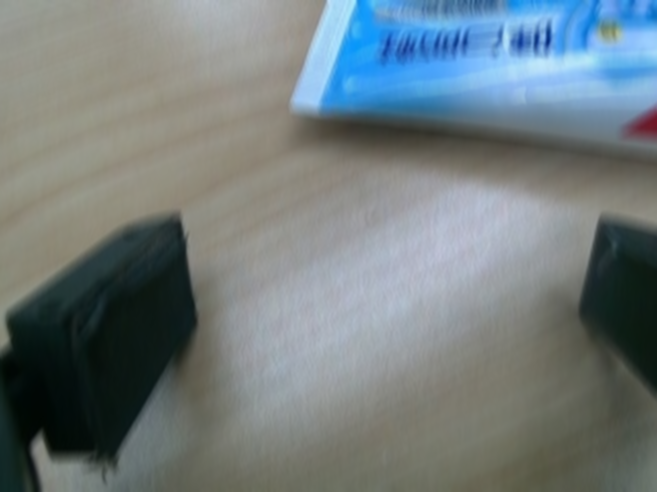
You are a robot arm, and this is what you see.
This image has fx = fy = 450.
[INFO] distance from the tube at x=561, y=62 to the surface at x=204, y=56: 9.8 cm.
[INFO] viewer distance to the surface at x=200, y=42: 13.6 cm.
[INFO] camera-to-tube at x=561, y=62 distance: 9.8 cm.
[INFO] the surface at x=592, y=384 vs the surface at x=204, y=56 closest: The surface at x=592, y=384.
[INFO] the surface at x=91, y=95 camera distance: 13.0 cm.
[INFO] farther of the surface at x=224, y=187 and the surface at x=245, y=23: The surface at x=245, y=23.
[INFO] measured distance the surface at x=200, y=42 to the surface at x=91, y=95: 3.5 cm.
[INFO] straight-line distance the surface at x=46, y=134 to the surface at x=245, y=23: 6.5 cm.
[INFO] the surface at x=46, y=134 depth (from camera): 12.5 cm.
